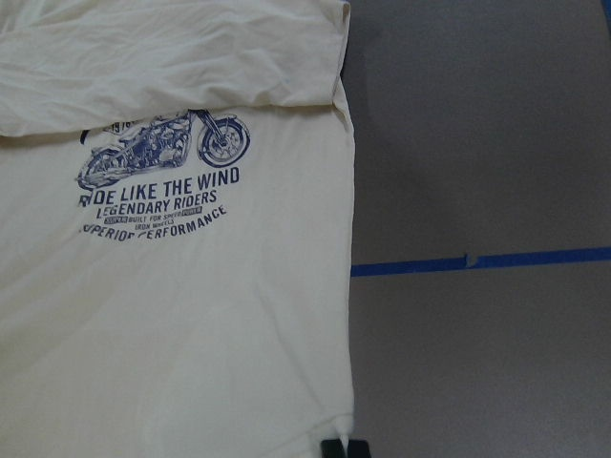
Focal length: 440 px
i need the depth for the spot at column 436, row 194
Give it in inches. ~14.5 inches
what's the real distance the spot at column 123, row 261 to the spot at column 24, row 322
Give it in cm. ~9.6 centimetres
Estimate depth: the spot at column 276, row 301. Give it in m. ~0.318 metres
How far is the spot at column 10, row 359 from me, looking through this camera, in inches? ~14.2 inches
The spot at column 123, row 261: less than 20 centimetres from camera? no
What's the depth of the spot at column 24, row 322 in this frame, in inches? ~14.4 inches
